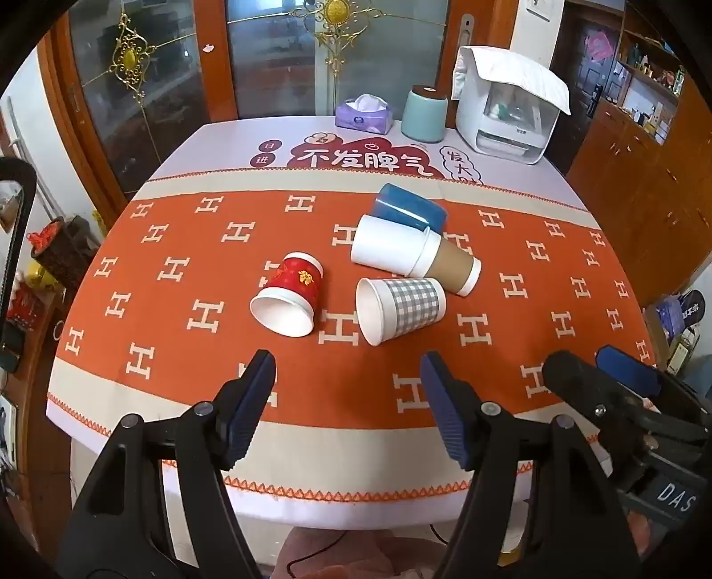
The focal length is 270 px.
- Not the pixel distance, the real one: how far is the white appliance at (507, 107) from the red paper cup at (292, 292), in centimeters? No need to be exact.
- 71 centimeters
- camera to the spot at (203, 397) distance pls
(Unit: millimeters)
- 268 millimeters
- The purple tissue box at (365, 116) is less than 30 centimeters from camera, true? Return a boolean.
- False
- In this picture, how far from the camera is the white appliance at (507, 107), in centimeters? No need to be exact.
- 52 centimeters
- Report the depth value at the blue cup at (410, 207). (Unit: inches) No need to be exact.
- 15 inches
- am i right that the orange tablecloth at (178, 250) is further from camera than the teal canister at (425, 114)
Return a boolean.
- False
